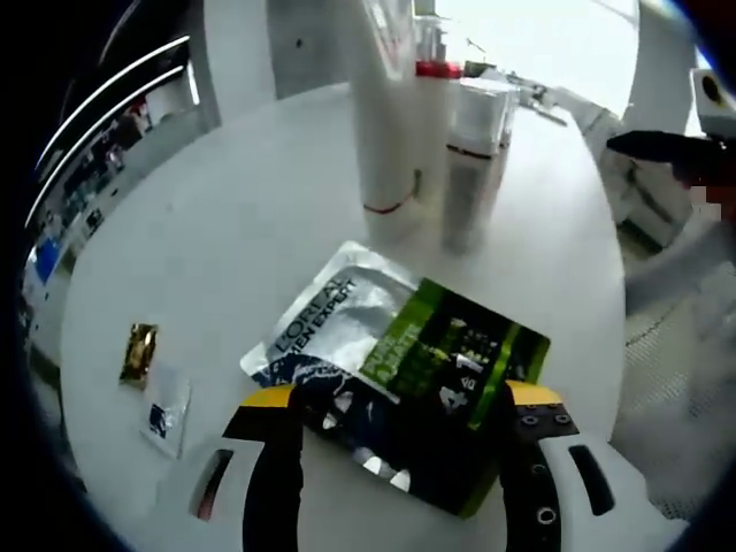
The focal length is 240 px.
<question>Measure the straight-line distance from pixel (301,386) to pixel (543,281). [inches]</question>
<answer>7.2</answer>
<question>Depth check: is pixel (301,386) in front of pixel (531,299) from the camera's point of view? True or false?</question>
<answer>true</answer>
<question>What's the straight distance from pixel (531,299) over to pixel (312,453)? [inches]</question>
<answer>6.8</answer>
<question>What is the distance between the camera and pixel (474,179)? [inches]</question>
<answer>4.9</answer>
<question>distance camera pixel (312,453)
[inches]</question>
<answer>4.0</answer>
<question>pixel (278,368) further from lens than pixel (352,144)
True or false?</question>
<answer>false</answer>
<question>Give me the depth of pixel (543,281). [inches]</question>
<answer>6.5</answer>
